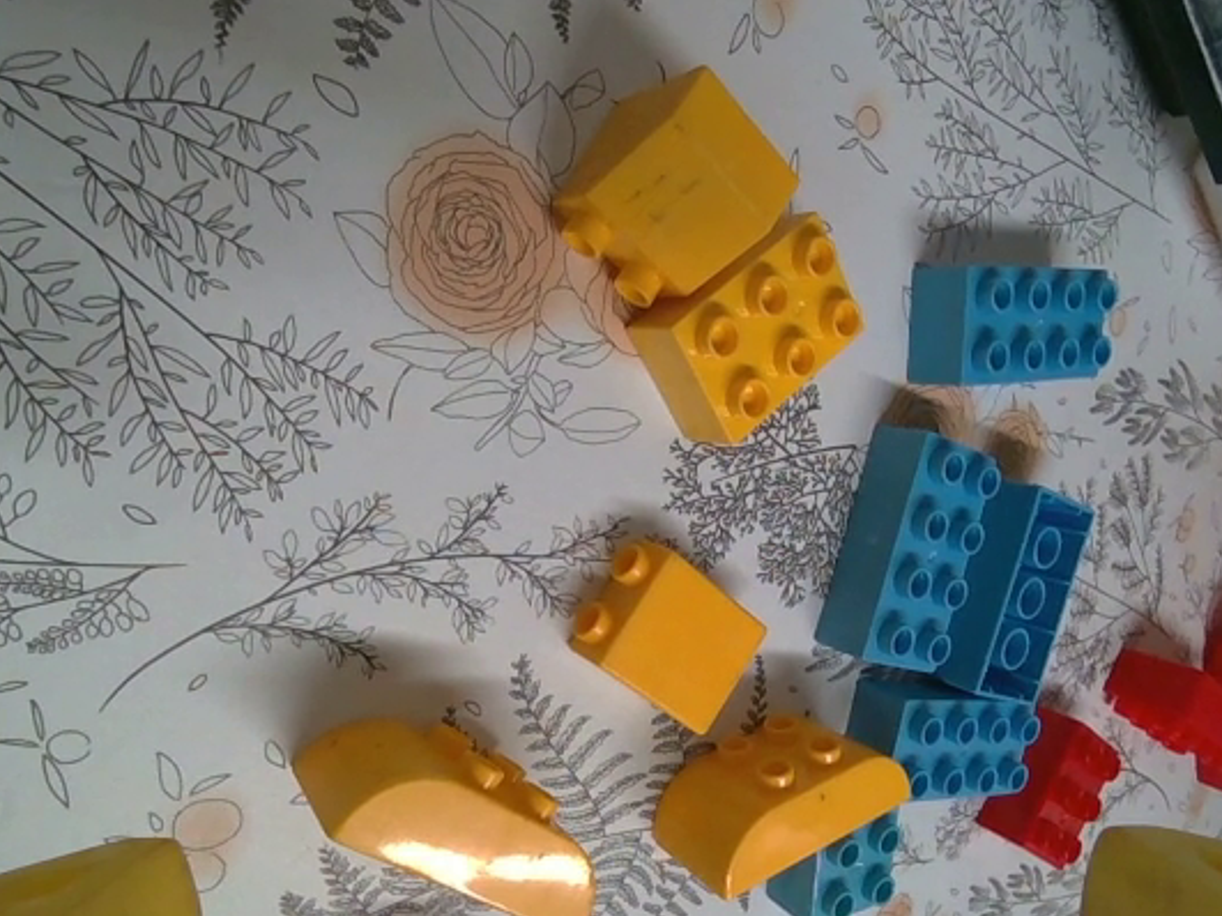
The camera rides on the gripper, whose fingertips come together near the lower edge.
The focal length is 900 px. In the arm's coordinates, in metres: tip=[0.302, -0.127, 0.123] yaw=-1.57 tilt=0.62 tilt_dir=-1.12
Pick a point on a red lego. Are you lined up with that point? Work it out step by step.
Red lego: pixel (1071, 762)
Spot straight below the gripper: (348, 630)
Offset right in the picture ≈ 0.234 m
Offset up in the picture ≈ -0.083 m
Picture right, in the arm's axes = (cos(yaw), sin(yaw)) = (cos(-1.57), sin(-1.57)) = (0.001, -1.000)
Picture up, in the arm's axes = (-sin(yaw), cos(yaw)) = (1.000, 0.001)
Move = offset right * picture right + offset up * picture up = 0.234 * (0.001, -1.000) + (-0.083) * (1.000, 0.001) = (-0.083, -0.234) m
Goal = tip + move = (0.302, -0.127) + (-0.083, -0.234) = (0.219, -0.361) m
Distance to move = sqrt((-0.083)^2 + (-0.234)^2) = 0.248 m
Lined up (within 0.02 m)? 0.248 >= 0.02, so no
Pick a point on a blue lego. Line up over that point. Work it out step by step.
Blue lego: pixel (990, 325)
Spot straight below the gripper: (348, 630)
Offset right in the picture ≈ 0.170 m
Offset up in the picture ≈ 0.062 m
Picture right, in the arm's axes = (cos(yaw), sin(yaw)) = (cos(-1.57), sin(-1.57)) = (0.001, -1.000)
Picture up, in the arm's axes = (-sin(yaw), cos(yaw)) = (1.000, 0.001)
Move = offset right * picture right + offset up * picture up = 0.170 * (0.001, -1.000) + 0.062 * (1.000, 0.001) = (0.062, -0.170) m
Goal = tip + move = (0.302, -0.127) + (0.062, -0.170) = (0.364, -0.297) m
Distance to move = sqrt(0.062^2 + (-0.170)^2) = 0.181 m
Already lined up (within 0.02 m)? 0.181 >= 0.02, so no
